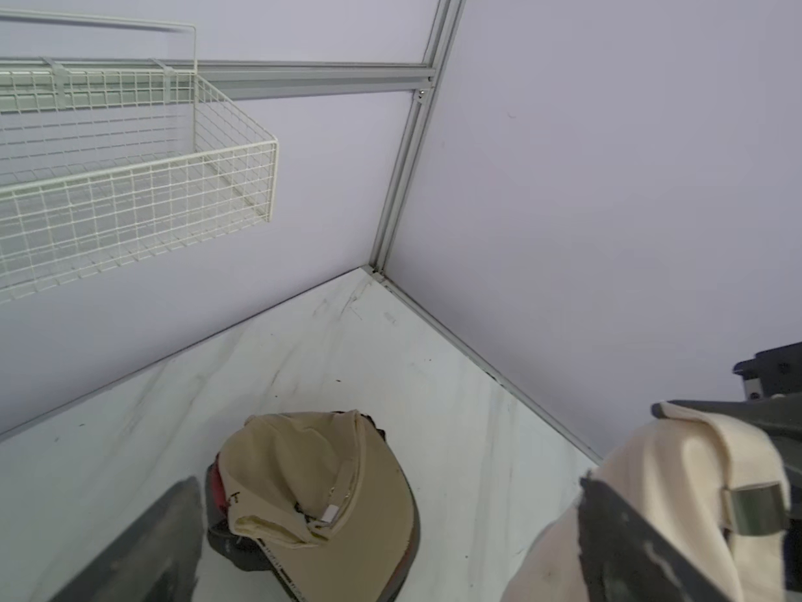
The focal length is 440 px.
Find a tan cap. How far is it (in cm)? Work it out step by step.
Pixel: (316, 487)
Edge pixels: (248, 420), (393, 575)
Size in the image = sqrt((393 - 248)^2 + (575 - 420)^2) = 212 px
Real size: about 22.6 cm
Depth = focal length * real size / size in the image = 440 * 22.6 / 212 = 46.9 cm
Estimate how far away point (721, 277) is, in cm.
59.6
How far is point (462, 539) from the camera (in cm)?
56.1
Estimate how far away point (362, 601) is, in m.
0.44
